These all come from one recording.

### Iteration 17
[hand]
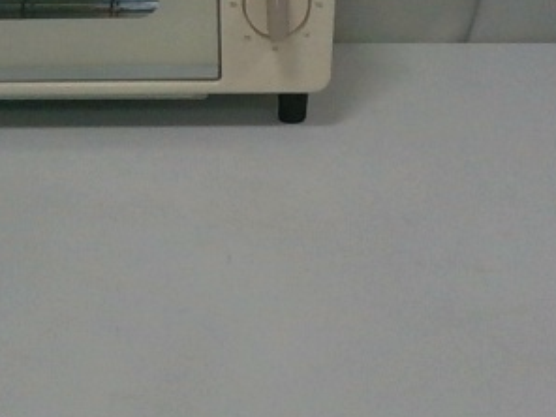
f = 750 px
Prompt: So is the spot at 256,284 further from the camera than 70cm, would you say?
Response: No


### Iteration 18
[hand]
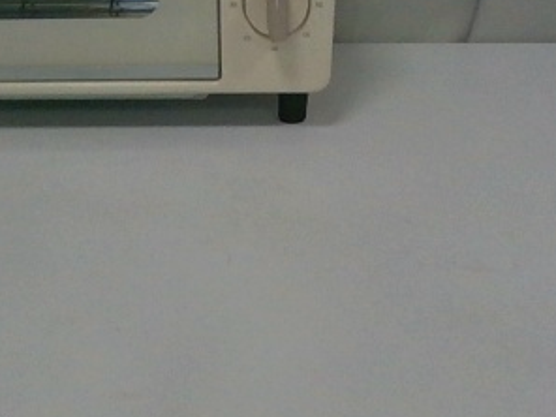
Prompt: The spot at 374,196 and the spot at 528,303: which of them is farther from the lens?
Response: The spot at 374,196

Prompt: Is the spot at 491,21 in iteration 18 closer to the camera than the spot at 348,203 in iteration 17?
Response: No

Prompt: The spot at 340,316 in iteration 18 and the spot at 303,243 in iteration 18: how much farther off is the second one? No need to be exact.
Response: 5cm


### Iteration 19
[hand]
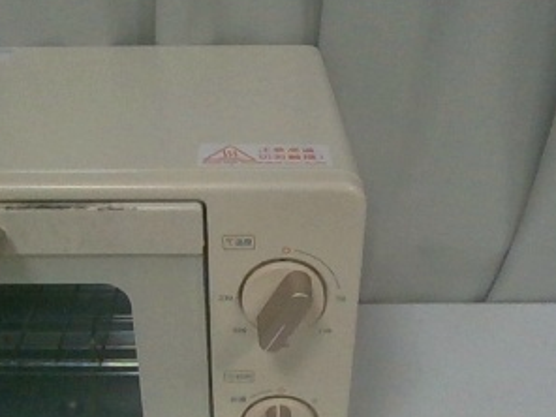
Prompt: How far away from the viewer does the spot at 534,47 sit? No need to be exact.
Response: 48cm

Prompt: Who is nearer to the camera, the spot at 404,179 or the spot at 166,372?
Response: The spot at 166,372

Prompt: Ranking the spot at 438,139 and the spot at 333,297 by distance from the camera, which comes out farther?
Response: The spot at 438,139

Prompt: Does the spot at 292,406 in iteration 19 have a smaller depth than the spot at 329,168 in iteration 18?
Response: Yes


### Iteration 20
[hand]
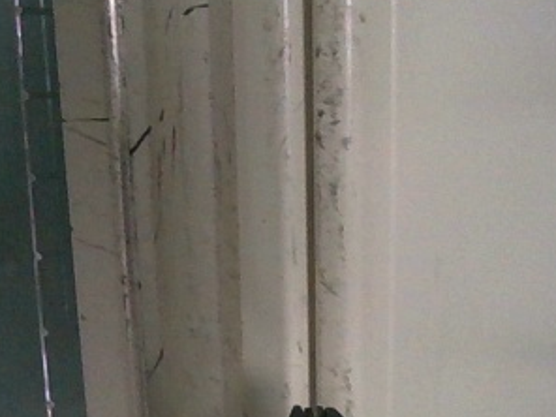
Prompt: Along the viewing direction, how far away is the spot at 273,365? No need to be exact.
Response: 11cm


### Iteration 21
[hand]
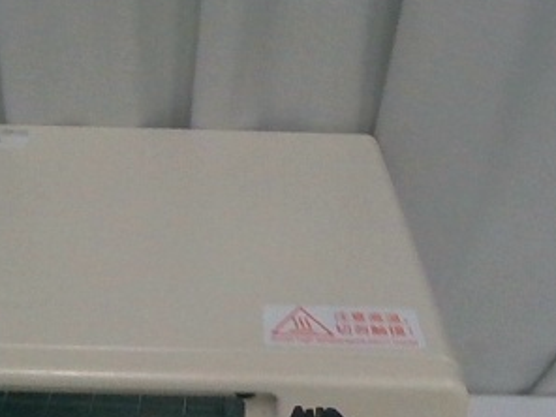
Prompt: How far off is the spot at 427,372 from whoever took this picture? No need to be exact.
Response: 24cm

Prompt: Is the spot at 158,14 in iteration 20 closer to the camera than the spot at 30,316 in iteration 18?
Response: Yes

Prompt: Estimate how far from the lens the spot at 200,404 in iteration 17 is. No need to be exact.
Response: 29cm

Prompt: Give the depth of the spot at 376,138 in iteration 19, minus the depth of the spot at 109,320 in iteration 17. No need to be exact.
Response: 17cm

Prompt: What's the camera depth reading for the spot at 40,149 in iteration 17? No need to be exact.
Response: 48cm

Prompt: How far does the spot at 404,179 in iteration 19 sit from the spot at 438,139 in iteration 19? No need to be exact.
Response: 4cm

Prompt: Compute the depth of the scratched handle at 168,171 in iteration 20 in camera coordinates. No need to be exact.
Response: 10cm

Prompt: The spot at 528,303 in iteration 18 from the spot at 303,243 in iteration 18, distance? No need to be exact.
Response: 11cm

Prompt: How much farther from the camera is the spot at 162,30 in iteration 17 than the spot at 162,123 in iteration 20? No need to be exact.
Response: 36cm

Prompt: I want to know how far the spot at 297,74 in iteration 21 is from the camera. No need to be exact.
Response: 40cm

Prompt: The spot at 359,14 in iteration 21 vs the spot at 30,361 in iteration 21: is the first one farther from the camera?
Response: Yes

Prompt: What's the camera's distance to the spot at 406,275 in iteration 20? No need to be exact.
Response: 12cm

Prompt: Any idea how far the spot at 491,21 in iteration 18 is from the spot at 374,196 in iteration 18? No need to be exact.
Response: 28cm

